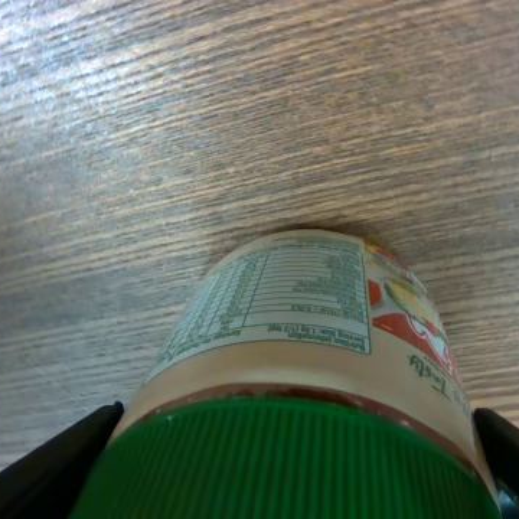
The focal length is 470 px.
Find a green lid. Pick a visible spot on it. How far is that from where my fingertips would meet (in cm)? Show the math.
Where the fingertips would meet: at (295, 430), depth ≈ 9.5 cm
Green lid: at (241, 459), depth ≈ 5.5 cm
Forward = object depth − fingertip depth = 5.5 − 9.5 = -4.0 cm
Right of the fingertips ≈ -0.6 cm
Down from the fingertips ≈ -1.1 cm
Straight-line distance = √(forward² + right² + down²) = √((-4.0)² + (-0.6)² + (-1.1)²) = 4.2 cm
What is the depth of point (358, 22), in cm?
9.5
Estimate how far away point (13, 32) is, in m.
0.10
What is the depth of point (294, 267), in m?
0.09
